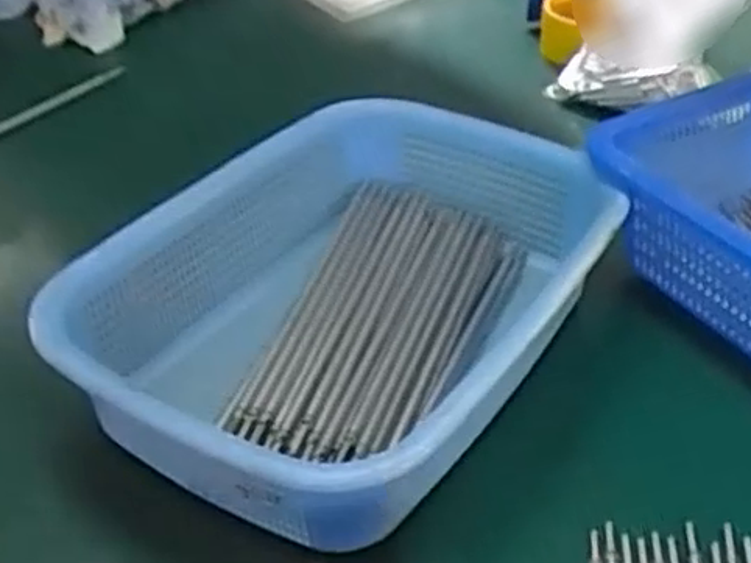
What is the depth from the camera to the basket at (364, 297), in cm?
58.0
